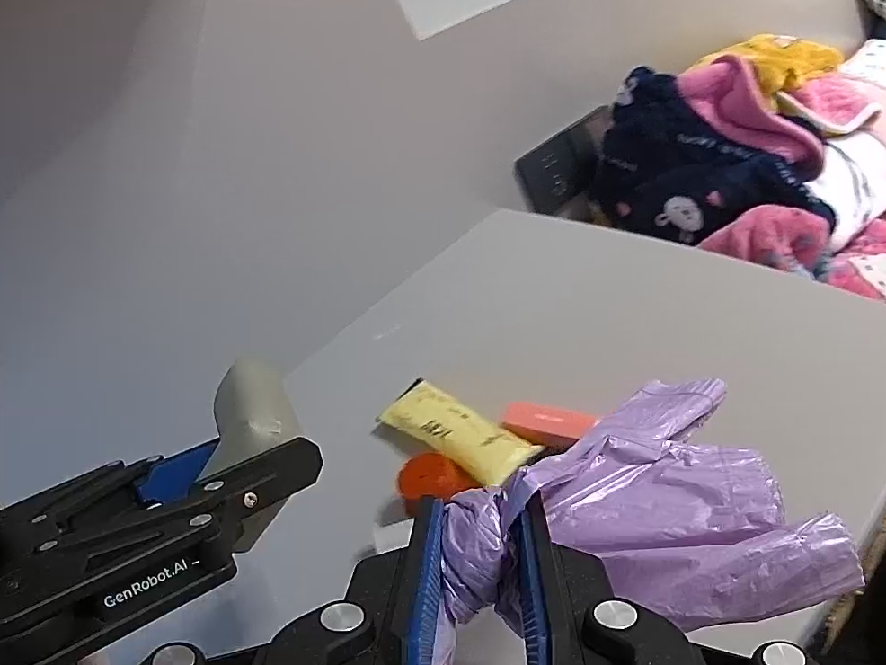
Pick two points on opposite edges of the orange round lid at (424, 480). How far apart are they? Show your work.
Actual size ≈ 4.1 cm
Opposite edges: (396, 491), (459, 467)
Size in pixels = sqrt((459 - 396)^2 + (491 - 467)^2) = 67 px
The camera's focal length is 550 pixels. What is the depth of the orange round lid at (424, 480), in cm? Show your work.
Distance = focal length * actual size / size in pixels = 550 * 4.1 / 67 = 33.7 cm
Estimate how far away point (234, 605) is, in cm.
34.7
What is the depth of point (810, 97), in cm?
59.2
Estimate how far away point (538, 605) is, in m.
0.083
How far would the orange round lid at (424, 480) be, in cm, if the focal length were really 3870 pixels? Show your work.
Distance = focal length * actual size / size in pixels = 3870 * 4.1 / 67 = 236.8 cm
